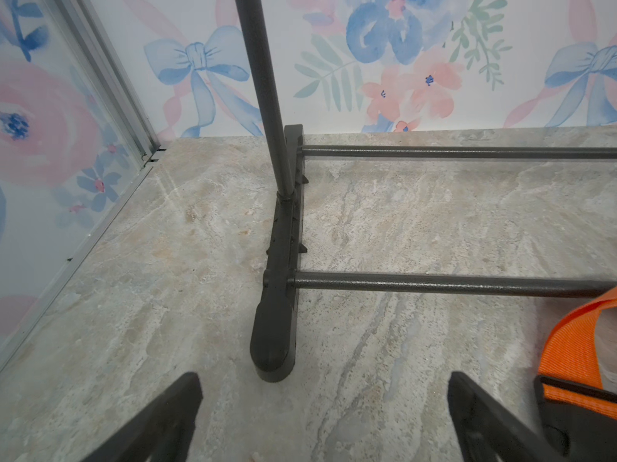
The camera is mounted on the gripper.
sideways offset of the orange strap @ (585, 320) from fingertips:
180 millimetres to the right
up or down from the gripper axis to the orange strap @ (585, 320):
down
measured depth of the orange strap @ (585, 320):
178 millimetres
